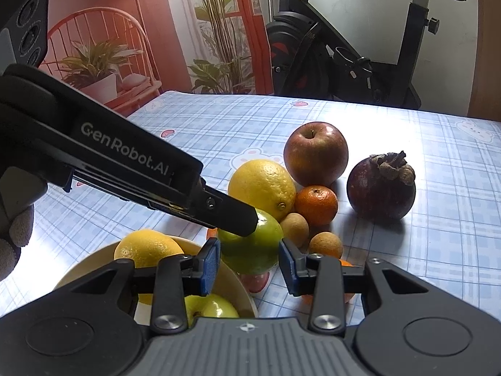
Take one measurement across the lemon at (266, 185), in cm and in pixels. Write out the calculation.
Actual size ≈ 5.4 cm
Edge pixels: (236, 170), (294, 200)
Size in the image = √((294 − 236)² + (200 − 170)²) = 65 px
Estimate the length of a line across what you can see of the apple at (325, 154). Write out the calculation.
Actual size ≈ 6.1 cm
Edge pixels: (283, 154), (348, 154)
Size in the image = 348 − 283 = 65 px
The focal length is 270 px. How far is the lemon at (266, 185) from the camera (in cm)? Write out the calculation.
Depth = focal length × actual size ÷ size in the image = 270 × 5.4 ÷ 65 = 22.4 cm
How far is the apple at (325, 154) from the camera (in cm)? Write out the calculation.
Depth = focal length × actual size ÷ size in the image = 270 × 6.1 ÷ 65 = 25.3 cm
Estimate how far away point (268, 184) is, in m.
0.210
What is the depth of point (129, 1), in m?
0.681
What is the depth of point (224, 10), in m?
0.888
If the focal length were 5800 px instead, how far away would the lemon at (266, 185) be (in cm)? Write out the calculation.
Depth = focal length × actual size ÷ size in the image = 5800 × 5.4 ÷ 65 = 481.8 cm
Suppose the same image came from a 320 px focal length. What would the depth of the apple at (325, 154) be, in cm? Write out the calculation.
Depth = focal length × actual size ÷ size in the image = 320 × 6.1 ÷ 65 = 30.0 cm
